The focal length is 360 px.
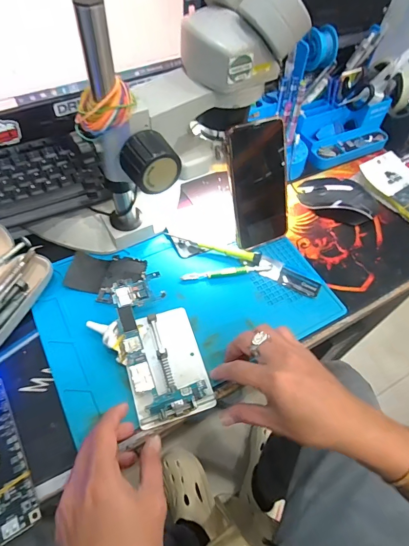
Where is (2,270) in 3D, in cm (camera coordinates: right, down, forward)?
(-24.1, -0.3, 42.5)

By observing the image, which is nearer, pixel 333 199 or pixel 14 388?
pixel 14 388

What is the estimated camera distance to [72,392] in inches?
14.61

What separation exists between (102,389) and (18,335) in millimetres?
115

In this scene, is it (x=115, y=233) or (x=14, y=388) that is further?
(x=115, y=233)

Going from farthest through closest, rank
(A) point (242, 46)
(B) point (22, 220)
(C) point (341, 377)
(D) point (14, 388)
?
(C) point (341, 377) > (B) point (22, 220) > (D) point (14, 388) > (A) point (242, 46)

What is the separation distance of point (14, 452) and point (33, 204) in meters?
0.279

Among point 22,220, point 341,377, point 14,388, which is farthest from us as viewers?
point 341,377

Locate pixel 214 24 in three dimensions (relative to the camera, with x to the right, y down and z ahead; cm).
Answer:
(0.9, -23.7, 34.1)

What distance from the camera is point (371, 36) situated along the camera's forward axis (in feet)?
1.767

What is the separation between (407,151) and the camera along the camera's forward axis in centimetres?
60.9

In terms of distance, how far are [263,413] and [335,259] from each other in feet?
0.812

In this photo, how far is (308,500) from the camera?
0.498 metres

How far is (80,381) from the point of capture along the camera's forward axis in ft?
1.240

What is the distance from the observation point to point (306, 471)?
0.526 metres

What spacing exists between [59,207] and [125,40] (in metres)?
0.287

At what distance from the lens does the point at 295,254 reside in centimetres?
48.9

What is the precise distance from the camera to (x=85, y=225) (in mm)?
471

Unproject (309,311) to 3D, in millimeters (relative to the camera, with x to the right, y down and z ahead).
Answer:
(130, 47, 443)

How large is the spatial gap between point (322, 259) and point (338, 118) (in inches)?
10.42

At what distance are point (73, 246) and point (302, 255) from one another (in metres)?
0.306

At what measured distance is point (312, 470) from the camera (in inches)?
20.57

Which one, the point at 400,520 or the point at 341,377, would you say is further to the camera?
the point at 341,377
